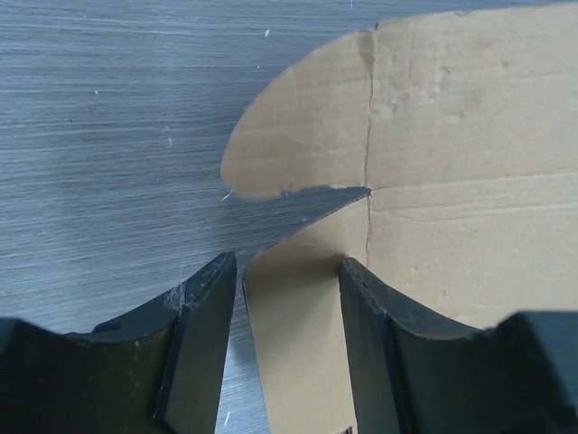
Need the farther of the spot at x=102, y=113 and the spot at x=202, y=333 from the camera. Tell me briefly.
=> The spot at x=102, y=113 is the more distant one.
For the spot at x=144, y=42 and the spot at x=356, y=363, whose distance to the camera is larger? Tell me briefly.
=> The spot at x=144, y=42.
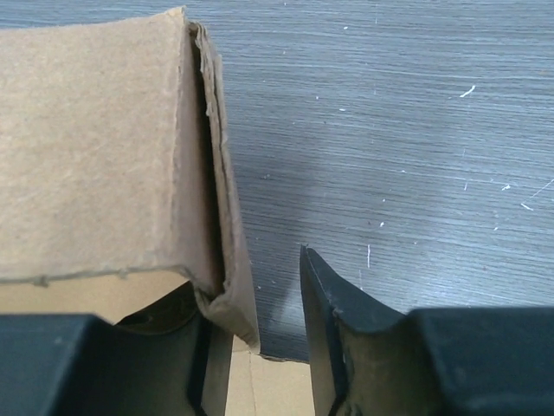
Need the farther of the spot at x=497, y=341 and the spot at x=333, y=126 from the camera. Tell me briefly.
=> The spot at x=333, y=126 is the more distant one.
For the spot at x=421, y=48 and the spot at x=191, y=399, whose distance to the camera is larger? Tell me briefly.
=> The spot at x=421, y=48.
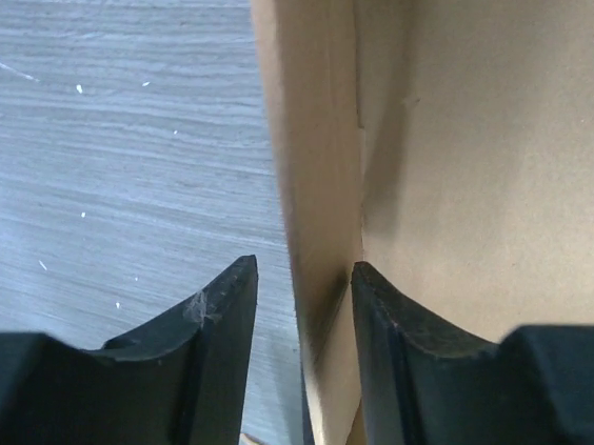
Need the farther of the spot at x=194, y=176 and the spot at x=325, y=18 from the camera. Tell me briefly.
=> The spot at x=194, y=176 is the more distant one.
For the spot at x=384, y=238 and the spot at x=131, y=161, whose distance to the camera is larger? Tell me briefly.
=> The spot at x=131, y=161.
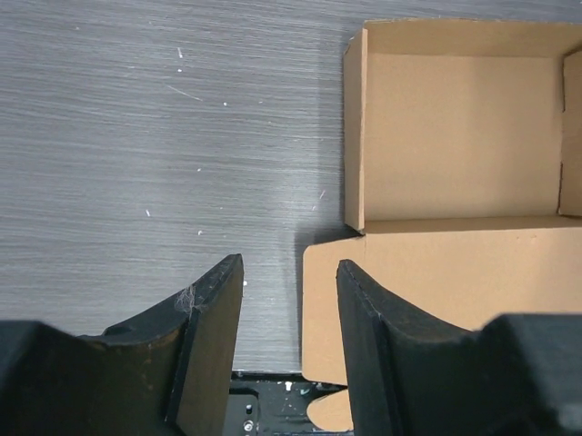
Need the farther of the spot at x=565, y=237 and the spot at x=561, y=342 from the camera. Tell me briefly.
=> The spot at x=565, y=237 is the more distant one.
